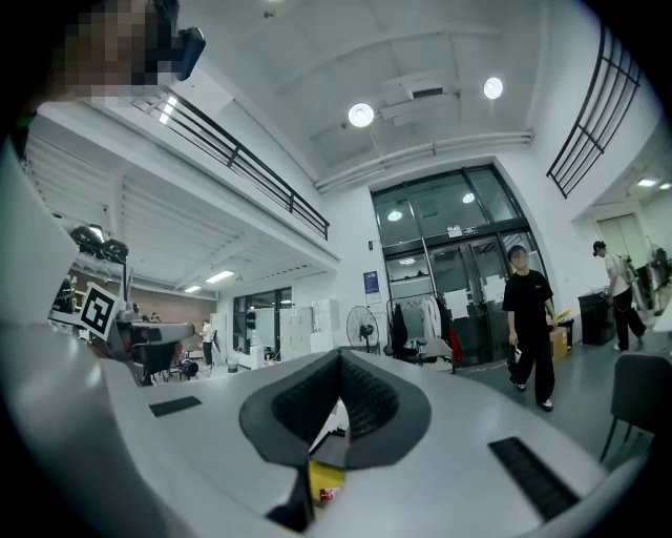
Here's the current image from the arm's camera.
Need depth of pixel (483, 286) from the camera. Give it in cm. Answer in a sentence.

Pixel (483, 286) sits 260.0 cm from the camera.

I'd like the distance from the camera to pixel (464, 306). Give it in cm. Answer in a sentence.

Looking through the camera, pixel (464, 306) is about 273.1 cm away.

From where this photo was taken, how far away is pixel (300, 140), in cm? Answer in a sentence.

From the viewpoint of this photo, pixel (300, 140) is 354.5 cm away.

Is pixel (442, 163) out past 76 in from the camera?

yes

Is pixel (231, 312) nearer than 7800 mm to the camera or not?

yes

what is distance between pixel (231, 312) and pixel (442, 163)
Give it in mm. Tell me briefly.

Straight-line distance, pixel (231, 312) to pixel (442, 163): 8454 mm.

